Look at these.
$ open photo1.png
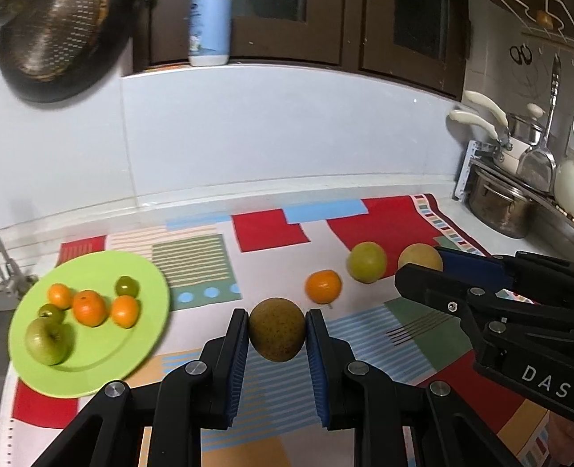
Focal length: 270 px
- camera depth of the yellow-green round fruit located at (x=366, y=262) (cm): 31.6
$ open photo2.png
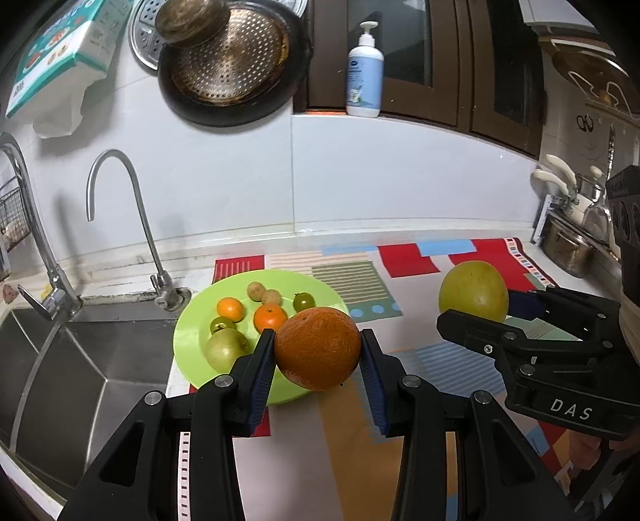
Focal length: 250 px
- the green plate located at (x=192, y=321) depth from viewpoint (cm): 28.1
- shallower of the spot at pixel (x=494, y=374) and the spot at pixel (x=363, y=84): spot at pixel (x=494, y=374)
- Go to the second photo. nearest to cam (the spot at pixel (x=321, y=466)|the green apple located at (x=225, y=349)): spot at pixel (x=321, y=466)
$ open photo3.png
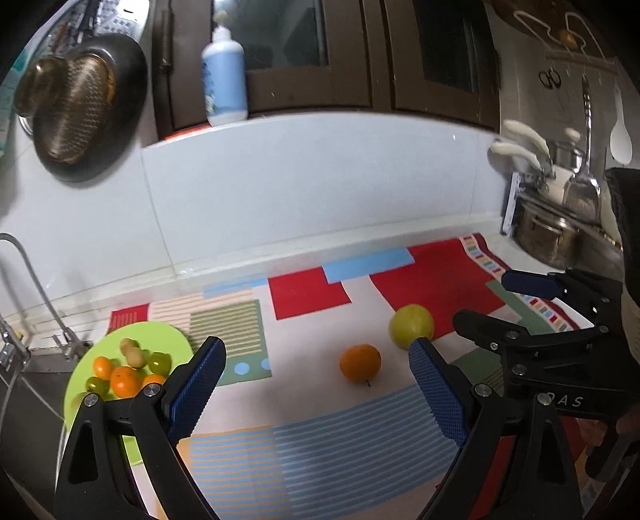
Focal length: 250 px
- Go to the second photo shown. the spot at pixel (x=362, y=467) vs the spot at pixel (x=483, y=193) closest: spot at pixel (x=362, y=467)
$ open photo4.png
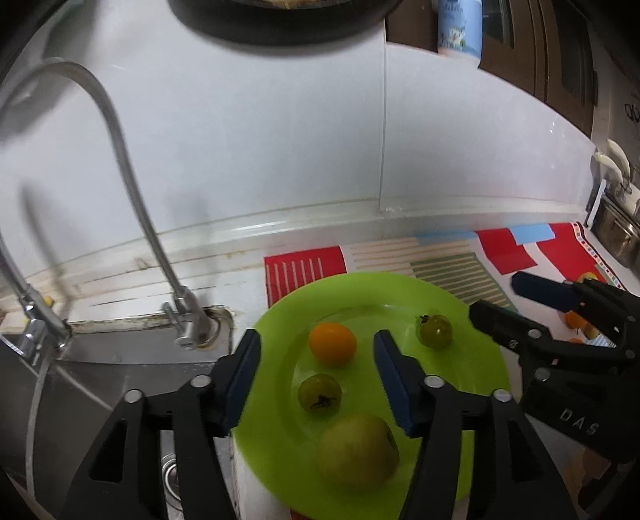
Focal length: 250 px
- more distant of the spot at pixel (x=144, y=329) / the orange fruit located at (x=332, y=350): spot at pixel (x=144, y=329)
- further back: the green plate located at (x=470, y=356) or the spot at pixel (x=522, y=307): spot at pixel (x=522, y=307)
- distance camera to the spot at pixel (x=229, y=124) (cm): 19.2
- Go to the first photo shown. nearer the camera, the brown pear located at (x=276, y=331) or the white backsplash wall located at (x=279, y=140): brown pear
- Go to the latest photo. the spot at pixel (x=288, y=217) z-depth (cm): 27.0
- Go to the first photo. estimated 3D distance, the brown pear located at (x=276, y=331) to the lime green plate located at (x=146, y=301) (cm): 22.2
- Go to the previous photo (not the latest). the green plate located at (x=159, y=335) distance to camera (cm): 26.8
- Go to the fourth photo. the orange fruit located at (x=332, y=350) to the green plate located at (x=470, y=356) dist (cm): 11.9
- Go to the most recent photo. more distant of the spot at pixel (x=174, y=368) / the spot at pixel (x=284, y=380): spot at pixel (x=174, y=368)
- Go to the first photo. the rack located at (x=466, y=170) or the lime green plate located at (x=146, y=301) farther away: rack
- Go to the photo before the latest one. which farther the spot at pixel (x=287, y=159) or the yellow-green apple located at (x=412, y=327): spot at pixel (x=287, y=159)
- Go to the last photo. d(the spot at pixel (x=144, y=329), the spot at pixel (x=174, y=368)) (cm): 7.1
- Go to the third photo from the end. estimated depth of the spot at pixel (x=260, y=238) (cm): 41.4
